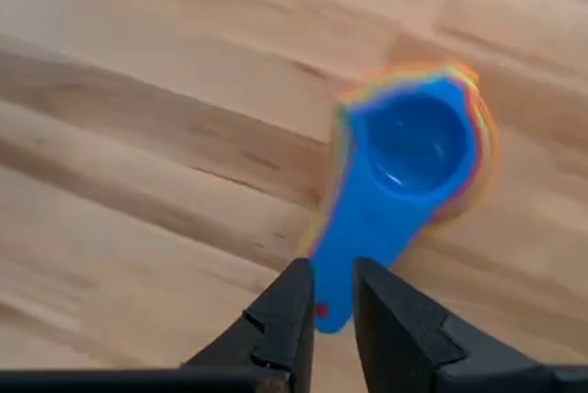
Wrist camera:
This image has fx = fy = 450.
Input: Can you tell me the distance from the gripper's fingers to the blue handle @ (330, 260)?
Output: It's 10.8 centimeters.
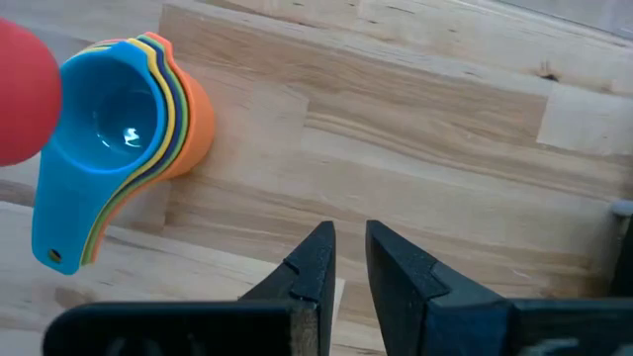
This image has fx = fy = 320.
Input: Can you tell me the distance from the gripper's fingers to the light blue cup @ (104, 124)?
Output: It's 18.3 centimeters.
